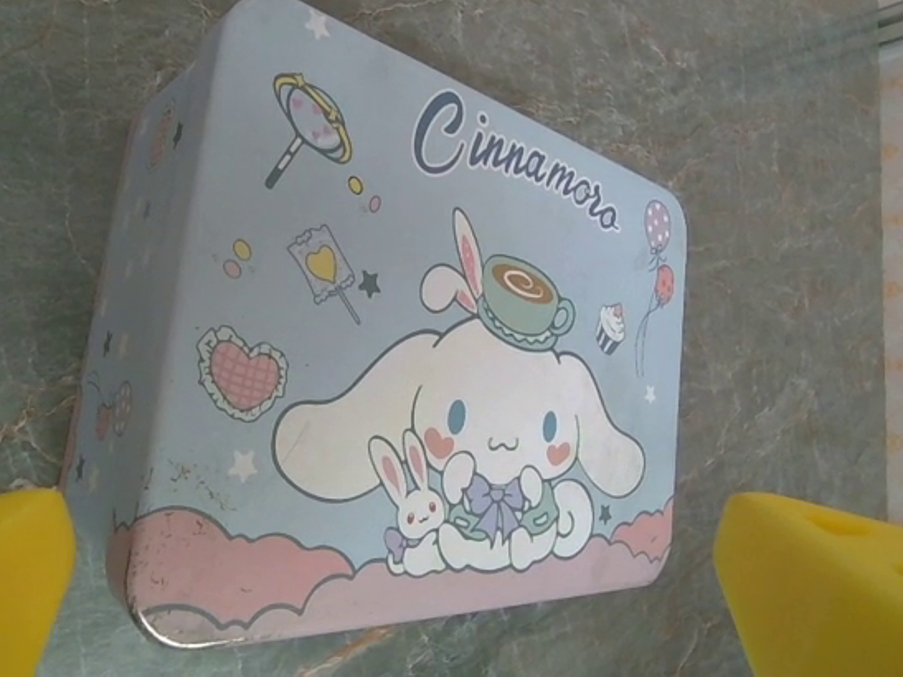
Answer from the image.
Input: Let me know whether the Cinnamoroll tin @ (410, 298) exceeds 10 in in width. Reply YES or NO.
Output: NO
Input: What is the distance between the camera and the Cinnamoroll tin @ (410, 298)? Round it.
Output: 6 in
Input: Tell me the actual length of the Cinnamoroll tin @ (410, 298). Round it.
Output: 7 in
